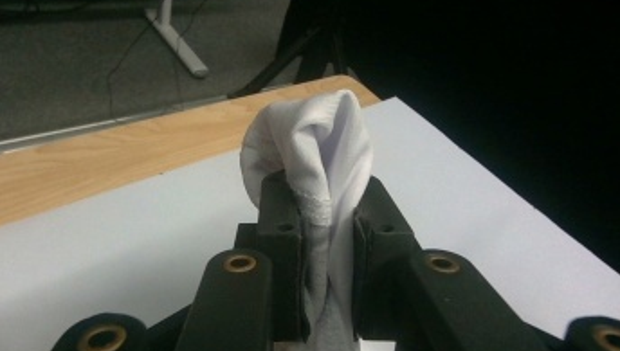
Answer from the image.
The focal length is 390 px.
3D distance between the spot at column 397, row 17 and the spot at column 346, row 62 ... 0.3 m.
the spot at column 217, row 81 vs the spot at column 606, row 233 farther ... The spot at column 217, row 81.
the spot at column 442, row 171 distance to camera ... 0.5 m.
viewer distance to the spot at column 458, row 20 ... 1.1 m.
distance from camera to the spot at column 397, row 17 ... 1.2 m.
